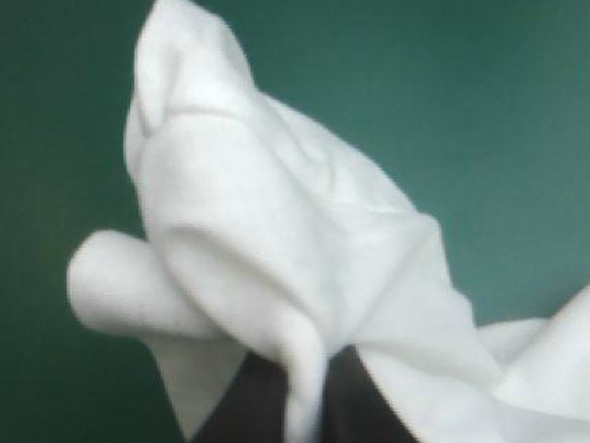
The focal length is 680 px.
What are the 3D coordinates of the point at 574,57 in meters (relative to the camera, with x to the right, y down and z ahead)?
(0.103, -0.061, 0.253)

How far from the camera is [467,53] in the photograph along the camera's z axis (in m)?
0.261

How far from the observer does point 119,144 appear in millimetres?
275

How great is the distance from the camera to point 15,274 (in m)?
0.264

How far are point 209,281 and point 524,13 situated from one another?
0.663 ft

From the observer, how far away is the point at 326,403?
0.095 m

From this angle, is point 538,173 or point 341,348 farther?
point 538,173

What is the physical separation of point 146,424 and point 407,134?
0.453ft

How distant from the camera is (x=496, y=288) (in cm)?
22.9

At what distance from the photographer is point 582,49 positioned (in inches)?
9.97

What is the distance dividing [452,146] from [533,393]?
0.301 feet

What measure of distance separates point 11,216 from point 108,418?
0.300 ft

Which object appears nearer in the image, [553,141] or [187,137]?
[187,137]

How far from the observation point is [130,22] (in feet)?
0.973

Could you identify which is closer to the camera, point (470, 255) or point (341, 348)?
point (341, 348)

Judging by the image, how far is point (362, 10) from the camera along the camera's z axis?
277 mm

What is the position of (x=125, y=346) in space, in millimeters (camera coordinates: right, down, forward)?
(-60, 45, 246)

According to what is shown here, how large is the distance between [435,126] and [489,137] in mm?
20

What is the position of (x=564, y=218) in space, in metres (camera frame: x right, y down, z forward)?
(0.091, -0.001, 0.233)

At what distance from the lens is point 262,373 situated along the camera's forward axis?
0.102m

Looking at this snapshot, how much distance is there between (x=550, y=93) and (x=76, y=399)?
0.660 ft
